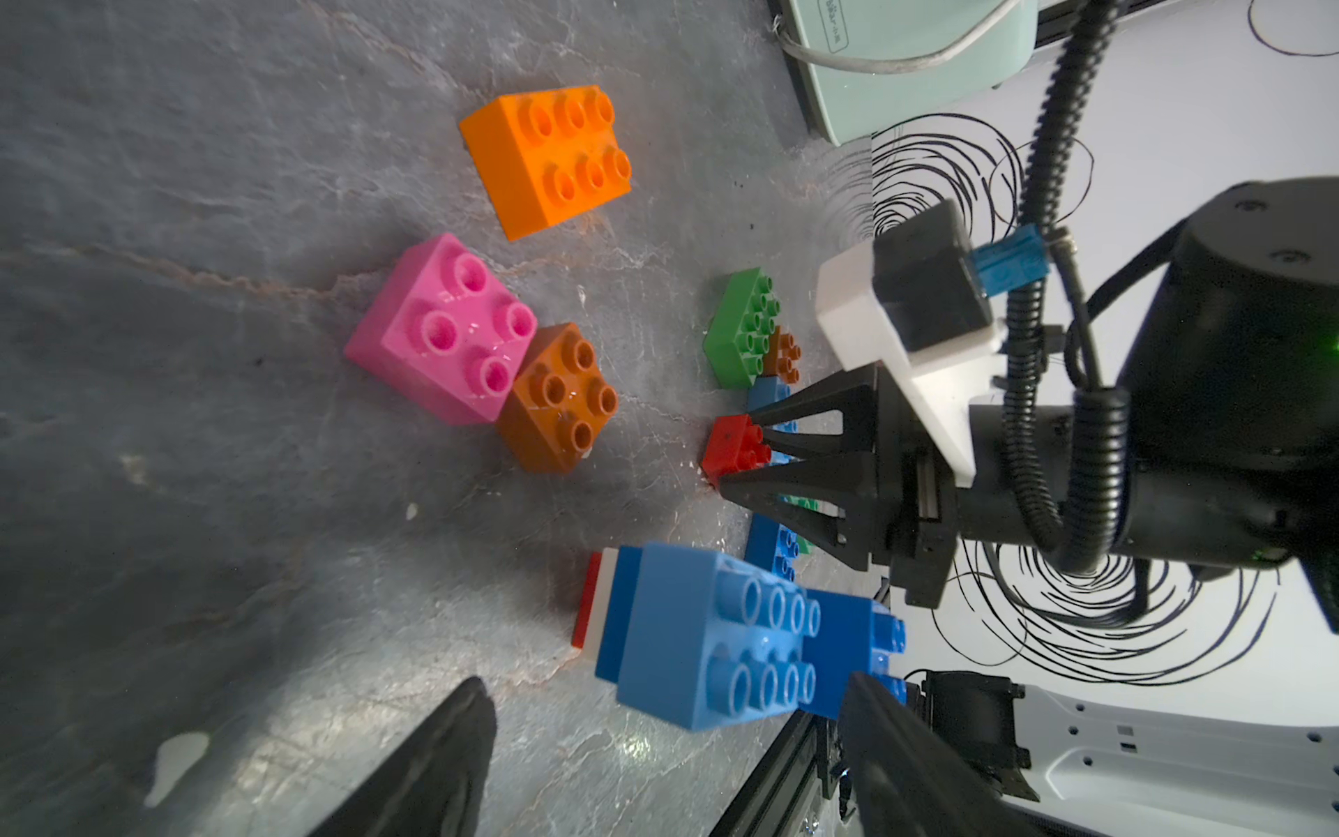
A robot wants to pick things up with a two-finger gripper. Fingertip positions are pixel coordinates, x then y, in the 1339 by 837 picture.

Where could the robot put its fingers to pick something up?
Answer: [[508, 64], [578, 252]]

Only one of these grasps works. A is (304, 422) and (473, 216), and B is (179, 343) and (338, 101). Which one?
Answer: A

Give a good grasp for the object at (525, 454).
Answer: [[458, 467], [527, 276]]

